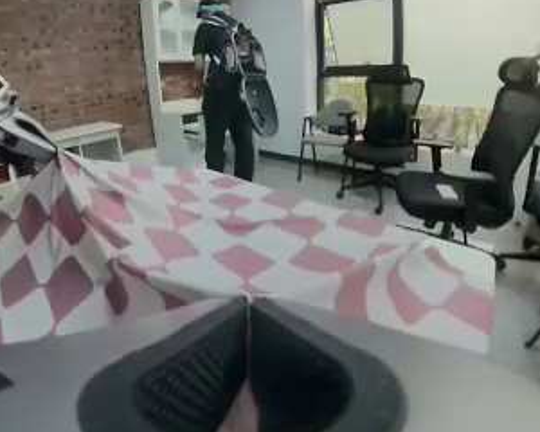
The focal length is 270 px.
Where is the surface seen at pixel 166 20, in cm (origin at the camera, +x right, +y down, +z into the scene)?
(-102.6, -189.8, 211.7)

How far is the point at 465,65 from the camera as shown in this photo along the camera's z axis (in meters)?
1.991

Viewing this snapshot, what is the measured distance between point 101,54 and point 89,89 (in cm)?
36.2

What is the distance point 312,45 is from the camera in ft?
8.691

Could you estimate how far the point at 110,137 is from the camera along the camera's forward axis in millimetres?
2033

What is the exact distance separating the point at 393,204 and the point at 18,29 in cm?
354.6

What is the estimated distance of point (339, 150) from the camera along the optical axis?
290.9 centimetres

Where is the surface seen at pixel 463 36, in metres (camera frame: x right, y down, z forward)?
(1.840, -1.565, 1.868)

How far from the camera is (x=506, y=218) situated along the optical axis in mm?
1117

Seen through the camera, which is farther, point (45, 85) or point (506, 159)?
point (45, 85)

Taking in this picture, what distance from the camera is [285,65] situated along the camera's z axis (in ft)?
9.256

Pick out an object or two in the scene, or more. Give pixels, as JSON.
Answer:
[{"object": "cloth", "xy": [198, 243]}]

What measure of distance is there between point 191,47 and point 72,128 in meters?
1.472

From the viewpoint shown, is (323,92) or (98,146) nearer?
(98,146)

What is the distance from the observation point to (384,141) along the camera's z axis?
88.57 inches

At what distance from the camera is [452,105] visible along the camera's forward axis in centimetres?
223.7

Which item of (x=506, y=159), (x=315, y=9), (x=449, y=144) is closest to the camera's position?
(x=506, y=159)

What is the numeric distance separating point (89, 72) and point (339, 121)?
8.275ft
